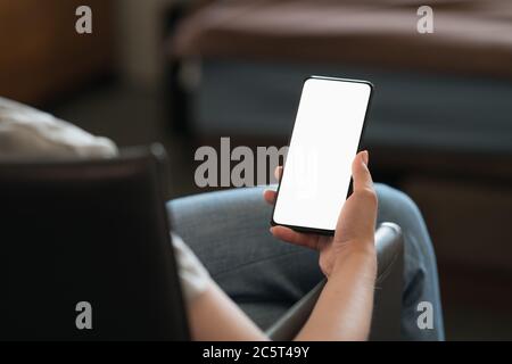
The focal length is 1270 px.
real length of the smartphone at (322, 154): 15cm
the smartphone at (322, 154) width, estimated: 6cm
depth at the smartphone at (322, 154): 120cm
